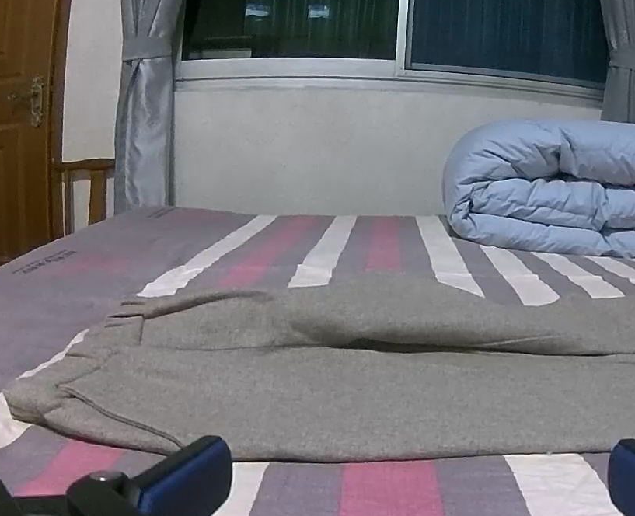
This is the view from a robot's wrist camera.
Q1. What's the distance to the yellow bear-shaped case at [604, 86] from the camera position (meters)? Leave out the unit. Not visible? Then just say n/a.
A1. n/a

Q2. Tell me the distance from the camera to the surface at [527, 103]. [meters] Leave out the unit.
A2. 1.89

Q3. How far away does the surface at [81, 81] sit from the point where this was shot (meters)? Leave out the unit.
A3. 1.88

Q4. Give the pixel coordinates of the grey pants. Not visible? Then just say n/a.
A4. [437, 392]

